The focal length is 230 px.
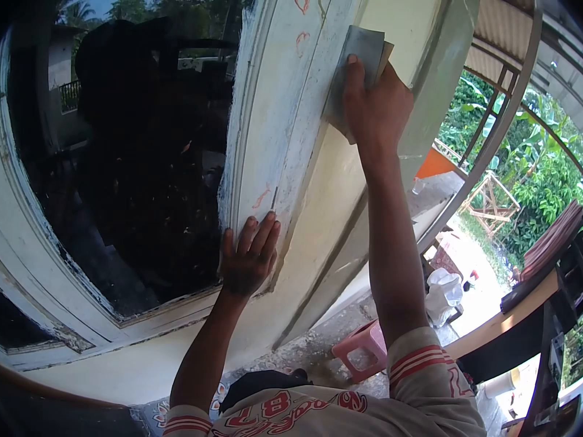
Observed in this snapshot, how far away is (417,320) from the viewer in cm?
26.4

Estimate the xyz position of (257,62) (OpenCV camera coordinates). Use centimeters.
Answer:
(-3.5, -15.6, 18.4)

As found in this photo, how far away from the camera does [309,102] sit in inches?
10.03

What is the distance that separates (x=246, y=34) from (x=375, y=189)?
8.81 inches

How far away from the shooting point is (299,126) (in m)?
0.276

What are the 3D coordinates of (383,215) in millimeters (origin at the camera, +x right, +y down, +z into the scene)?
(114, -4, 263)

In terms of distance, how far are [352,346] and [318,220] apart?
4.346 ft

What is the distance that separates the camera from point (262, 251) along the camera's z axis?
14.59 inches

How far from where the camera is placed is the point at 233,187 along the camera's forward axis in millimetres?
295

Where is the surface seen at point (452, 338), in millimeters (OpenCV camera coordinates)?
(1700, 1259, 1663)

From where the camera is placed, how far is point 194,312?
441mm

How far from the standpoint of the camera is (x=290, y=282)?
0.622 meters

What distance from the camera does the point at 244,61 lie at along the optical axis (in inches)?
7.19

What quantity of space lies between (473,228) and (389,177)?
5.984 m

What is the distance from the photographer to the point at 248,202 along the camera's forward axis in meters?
0.323

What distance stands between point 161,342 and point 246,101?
54.8 centimetres

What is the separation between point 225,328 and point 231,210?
22.2 cm
